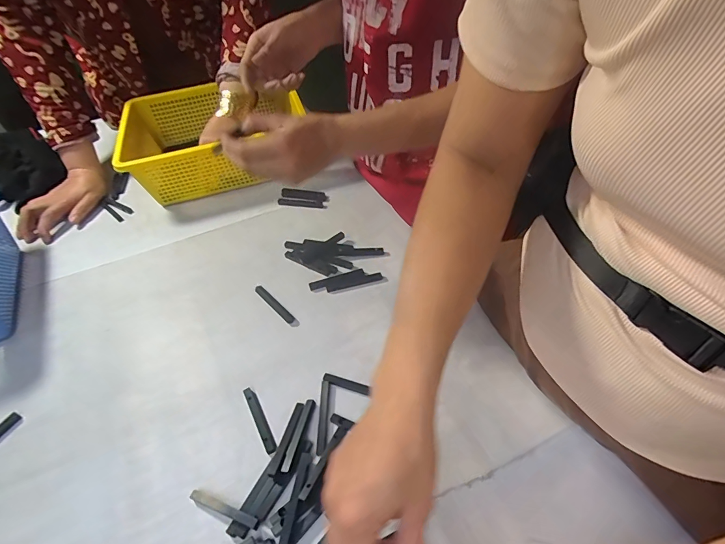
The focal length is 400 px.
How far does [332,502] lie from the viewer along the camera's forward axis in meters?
0.243

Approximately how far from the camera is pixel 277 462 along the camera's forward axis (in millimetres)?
379

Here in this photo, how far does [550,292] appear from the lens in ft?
1.077

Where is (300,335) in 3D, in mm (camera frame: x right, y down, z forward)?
(-77, 79, 491)

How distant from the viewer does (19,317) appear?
0.535 meters

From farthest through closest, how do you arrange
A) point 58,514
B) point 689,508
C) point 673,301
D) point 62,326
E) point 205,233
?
point 205,233 > point 62,326 > point 58,514 > point 689,508 > point 673,301

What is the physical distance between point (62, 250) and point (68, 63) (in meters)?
0.318

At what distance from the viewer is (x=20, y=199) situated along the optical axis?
68.5cm

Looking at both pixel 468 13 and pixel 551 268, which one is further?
pixel 551 268

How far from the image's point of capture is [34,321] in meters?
0.530

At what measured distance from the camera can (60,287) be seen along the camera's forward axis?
564 mm

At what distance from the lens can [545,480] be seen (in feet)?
1.197

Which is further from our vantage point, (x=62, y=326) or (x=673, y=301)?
(x=62, y=326)

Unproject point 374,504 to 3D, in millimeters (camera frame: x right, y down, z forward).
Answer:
(7, 134, 228)

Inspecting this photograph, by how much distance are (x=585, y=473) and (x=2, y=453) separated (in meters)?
0.582

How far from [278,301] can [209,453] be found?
7.70 inches

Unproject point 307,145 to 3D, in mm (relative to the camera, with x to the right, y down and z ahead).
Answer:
(-55, -126, 394)

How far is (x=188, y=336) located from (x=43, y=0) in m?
0.544

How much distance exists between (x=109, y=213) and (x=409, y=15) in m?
0.568

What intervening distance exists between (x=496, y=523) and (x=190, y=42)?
887 millimetres

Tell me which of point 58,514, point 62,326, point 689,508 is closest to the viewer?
point 689,508

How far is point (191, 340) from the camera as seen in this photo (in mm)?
503
